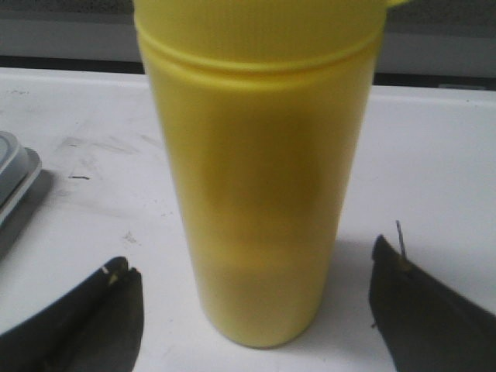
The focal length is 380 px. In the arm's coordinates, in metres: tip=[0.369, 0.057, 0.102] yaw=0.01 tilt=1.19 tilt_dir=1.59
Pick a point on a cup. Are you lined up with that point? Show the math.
Cup: pixel (260, 81)
Spot straight below the gripper: below the picture
Gap right in the picture ≈ 0.003 m
Gap up in the picture ≈ 0.010 m
Picture right, in the arm's axes = (cos(yaw), sin(yaw)) = (cos(0.01), sin(0.01)) = (1.000, 0.010)
Picture up, in the arm's axes = (-sin(yaw), cos(yaw)) = (-0.010, 1.000)
Move = gap right · picture right + gap up · picture up = 0.003 · (1.000, 0.010) + 0.010 · (-0.010, 1.000) = (0.003, 0.010) m
Goal = tip + move = (0.369, 0.057) + (0.003, 0.010) = (0.372, 0.067) m
Distance to move = √(0.003² + 0.010²) = 0.010 m
Lined up (within 0.02 m)? 0.010 < 0.02, so yes
